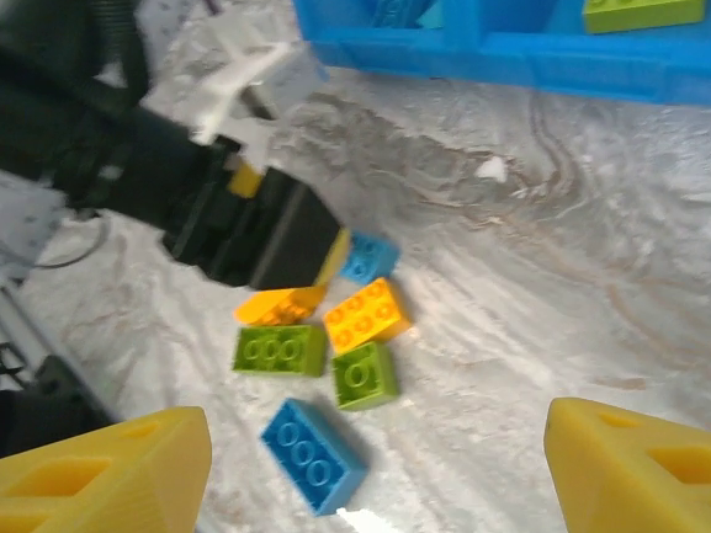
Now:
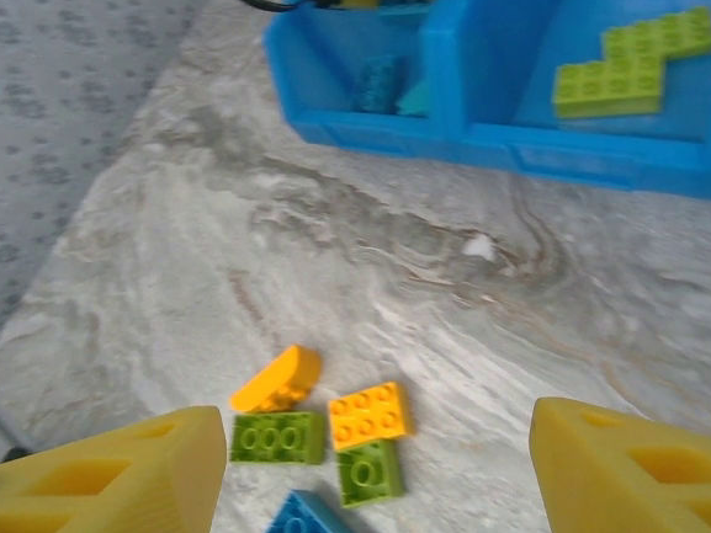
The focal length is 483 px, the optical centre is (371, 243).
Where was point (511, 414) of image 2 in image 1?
[509, 335]
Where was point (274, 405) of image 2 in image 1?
[276, 319]
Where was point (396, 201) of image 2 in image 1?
[412, 124]
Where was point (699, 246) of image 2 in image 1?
out of view
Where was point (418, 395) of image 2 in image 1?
[418, 315]
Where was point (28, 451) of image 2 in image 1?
[62, 358]
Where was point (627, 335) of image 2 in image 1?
[640, 258]
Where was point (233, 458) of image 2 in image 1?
[237, 368]
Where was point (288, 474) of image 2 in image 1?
[289, 387]
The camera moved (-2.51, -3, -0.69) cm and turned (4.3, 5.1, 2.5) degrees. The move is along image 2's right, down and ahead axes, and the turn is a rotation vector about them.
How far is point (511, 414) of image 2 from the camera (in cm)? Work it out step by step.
In image 1: (509, 335)
Lens distortion: small
With the camera's turn undone = (509, 335) rotated by (-4.3, -5.1, -2.5) degrees = (470, 366)
Shift in y = 366 - 414 = -48 px
Pixels from centre = 366 - 243 = 123 px
Depth = (focal length × move down - pixels from centre × move ahead) / shift = (483 × (-3) - 123 × (-0.69)) / (-48) = (-1449 - (-84.87)) / (-48) = -1364.13 / (-48) = 28.4 cm
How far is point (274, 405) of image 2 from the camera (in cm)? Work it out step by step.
In image 1: (276, 319)
Lens distortion: small
With the camera's turn undone = (276, 319) rotated by (-4.3, -5.1, -2.5) degrees = (233, 364)
Shift in x = 233 - 274 = -41 px
Pixels from centre = 233 - 371 = -138 px
Depth = (focal length × move right - pixels from centre × move ahead) / shift = (483 × (-2.51) - (-138) × (-0.69)) / (-41) = (-1212.33 - 95.22) / (-41) = -1307.55 / (-41) = 31.9 cm
